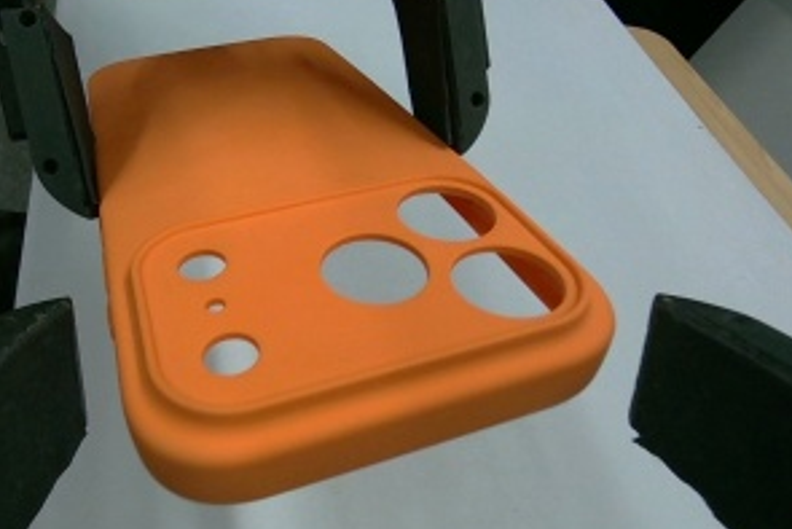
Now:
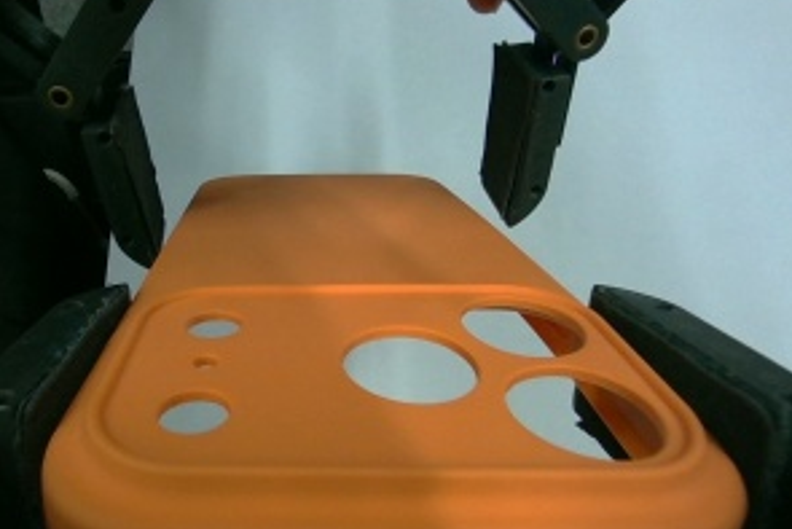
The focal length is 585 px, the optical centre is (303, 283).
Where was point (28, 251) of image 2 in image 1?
out of view
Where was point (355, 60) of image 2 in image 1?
hidden
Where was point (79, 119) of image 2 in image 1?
moved
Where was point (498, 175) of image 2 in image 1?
moved
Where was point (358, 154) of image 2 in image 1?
hidden
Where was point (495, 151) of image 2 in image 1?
moved
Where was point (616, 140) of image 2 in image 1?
hidden
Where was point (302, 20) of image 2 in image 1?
hidden
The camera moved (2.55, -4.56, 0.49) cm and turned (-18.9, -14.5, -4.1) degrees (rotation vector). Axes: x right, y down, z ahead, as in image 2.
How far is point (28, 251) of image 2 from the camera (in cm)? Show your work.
In image 1: out of view, so can't triangulate
Depth ≈ 28.1 cm
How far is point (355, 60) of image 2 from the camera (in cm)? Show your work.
In image 1: hidden, so can't triangulate
Depth ≈ 26.7 cm
